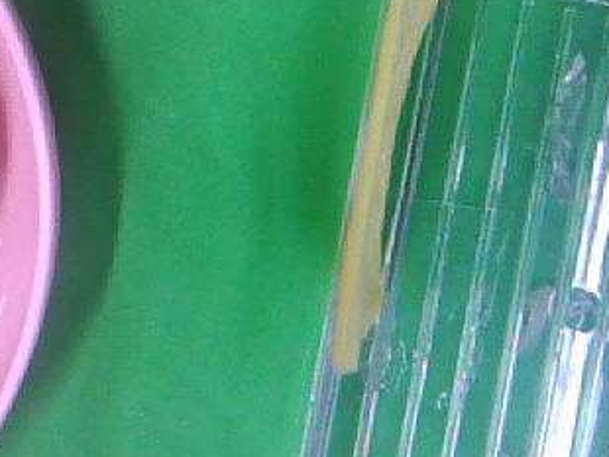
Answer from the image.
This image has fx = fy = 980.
From the camera, how far is pixel x=535, y=318?
I'd estimate 26.0 cm.
What is the depth value of pixel x=134, y=10?
Around 24.9 cm.
Quick one: depth of pixel x=134, y=440?
Approximately 26.5 cm.
Give the depth of pixel x=270, y=95 relative to the camera.
About 25.2 cm.
I'd like the distance from the camera to pixel x=472, y=208.
Depth: 25.6 cm.
Depth of pixel x=427, y=357 from the viewer?
Approximately 26.1 cm.
